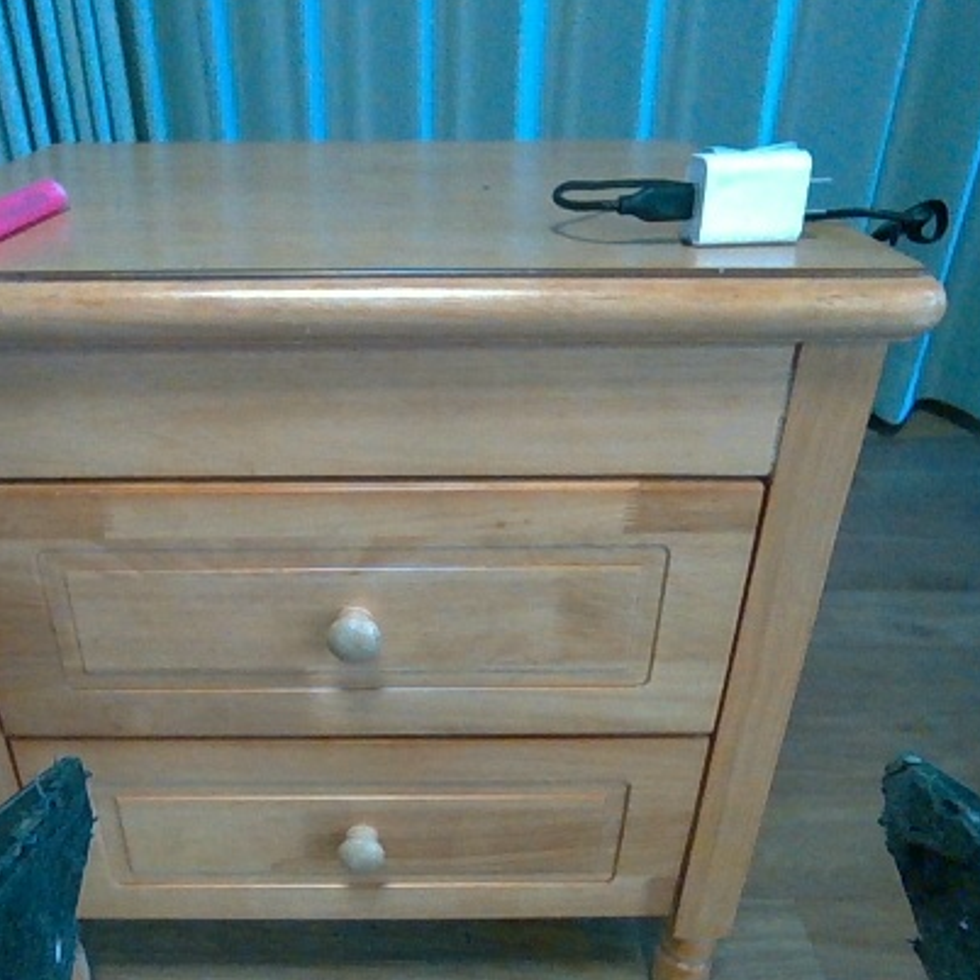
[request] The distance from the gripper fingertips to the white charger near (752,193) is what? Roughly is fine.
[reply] 15 inches
